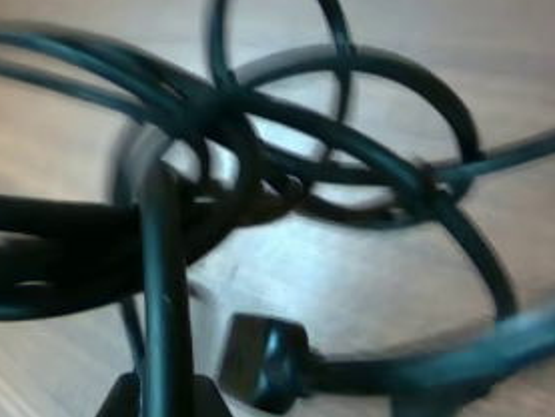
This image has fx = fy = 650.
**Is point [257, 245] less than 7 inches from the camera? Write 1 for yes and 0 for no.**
0

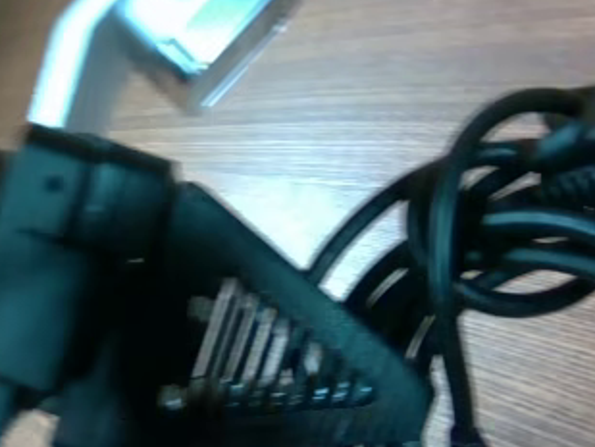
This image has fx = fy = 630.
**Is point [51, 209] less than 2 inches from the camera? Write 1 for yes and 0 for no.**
0

